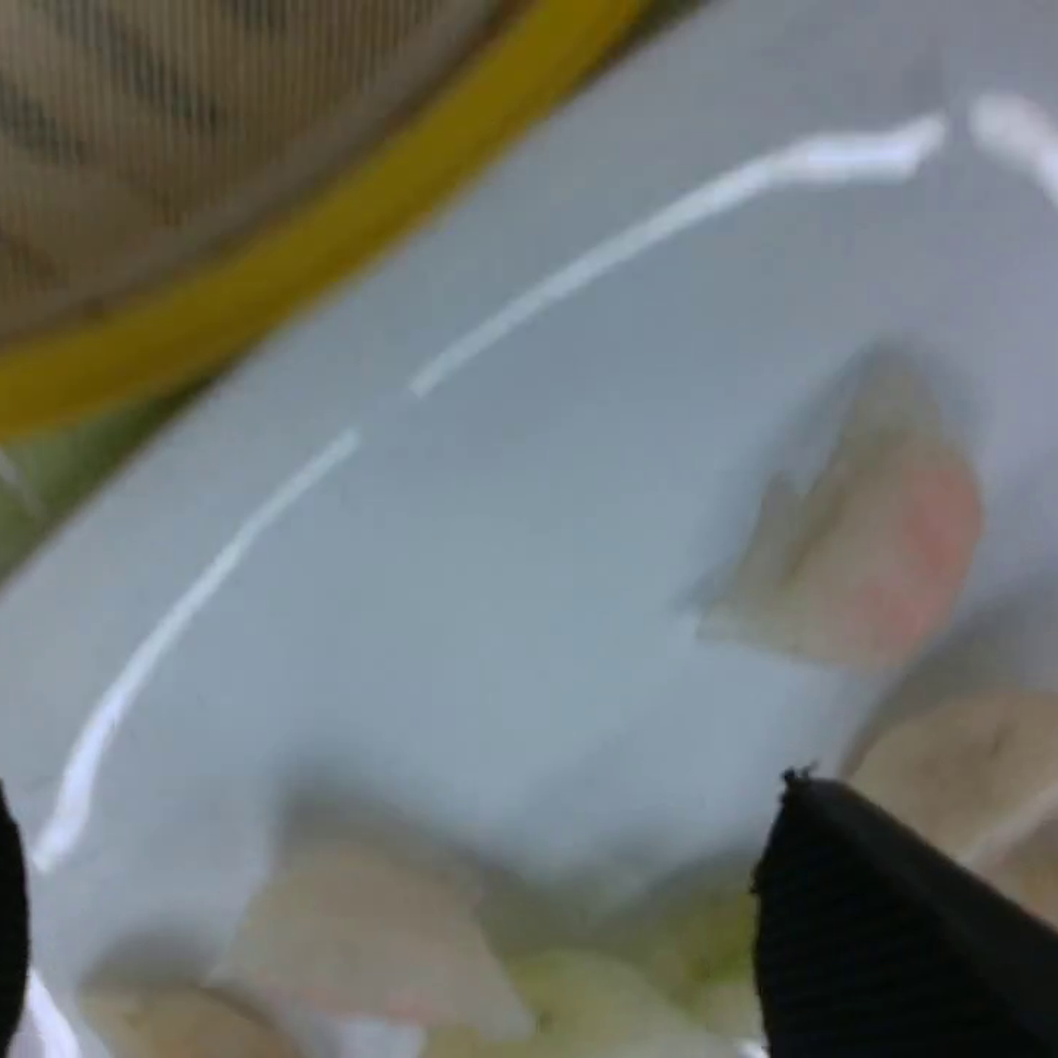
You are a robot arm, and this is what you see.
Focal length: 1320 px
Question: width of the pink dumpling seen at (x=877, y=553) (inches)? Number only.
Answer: 1.3

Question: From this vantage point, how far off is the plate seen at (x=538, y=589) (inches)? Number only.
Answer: 7.7

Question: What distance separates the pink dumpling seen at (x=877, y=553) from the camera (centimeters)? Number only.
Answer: 20.0

